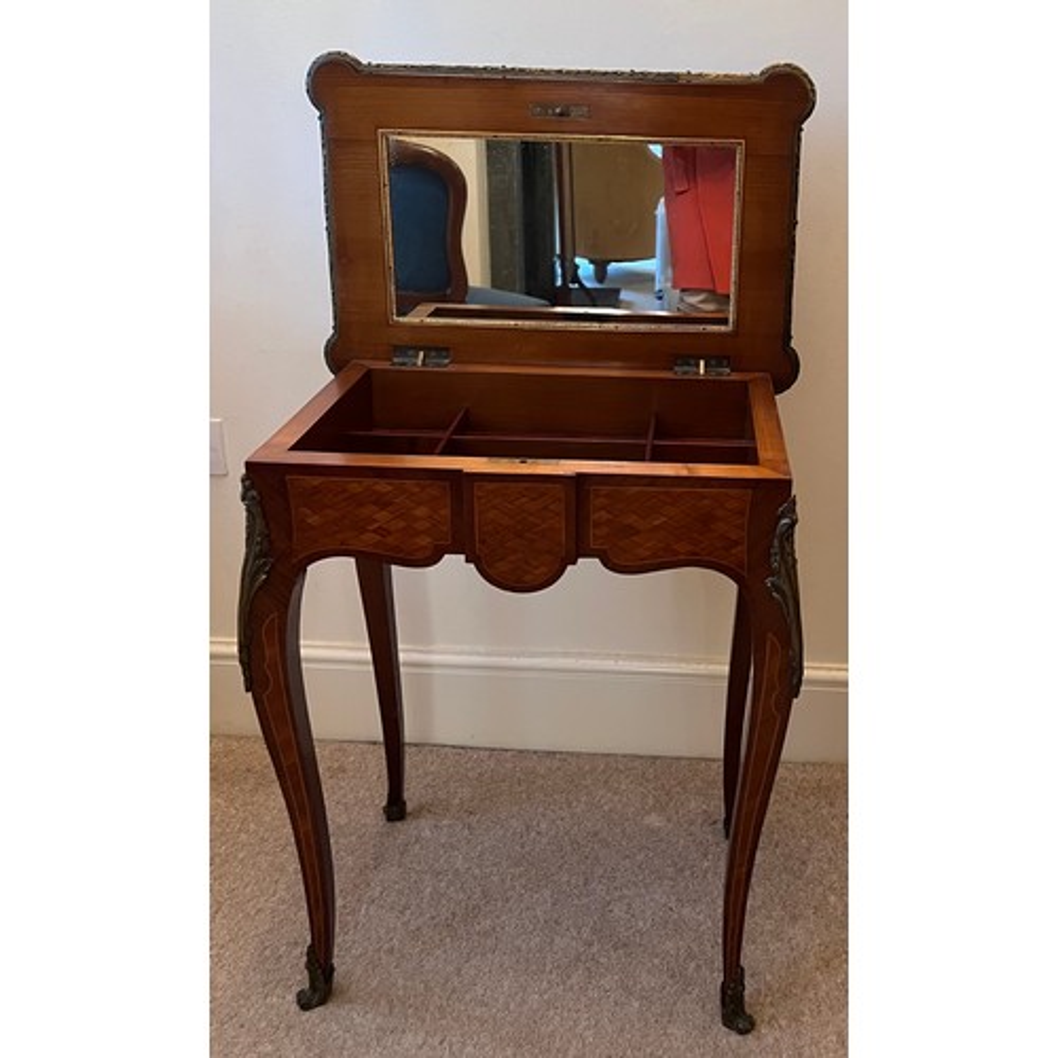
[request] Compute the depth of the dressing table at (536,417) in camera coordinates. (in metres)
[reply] 2.206 m.
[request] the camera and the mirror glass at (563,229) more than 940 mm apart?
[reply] Yes.
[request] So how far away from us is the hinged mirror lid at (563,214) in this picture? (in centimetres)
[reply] 217.9 cm.
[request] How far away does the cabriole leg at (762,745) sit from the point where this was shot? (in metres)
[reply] 1.990 m.
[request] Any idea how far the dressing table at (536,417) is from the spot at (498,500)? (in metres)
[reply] 0.310 m.
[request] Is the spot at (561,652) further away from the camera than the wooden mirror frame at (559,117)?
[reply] Yes.
